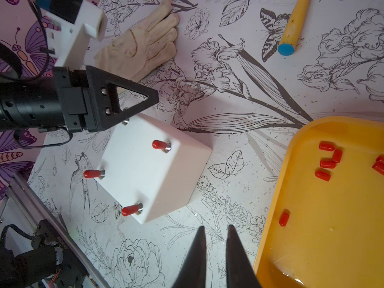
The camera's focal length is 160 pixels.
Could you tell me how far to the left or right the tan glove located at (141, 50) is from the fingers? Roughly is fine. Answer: 17 centimeters left
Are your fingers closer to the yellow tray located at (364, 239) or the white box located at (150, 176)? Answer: the white box
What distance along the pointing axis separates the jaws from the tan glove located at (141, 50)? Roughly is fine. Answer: 36 centimeters
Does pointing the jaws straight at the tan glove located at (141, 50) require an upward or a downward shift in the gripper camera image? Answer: up
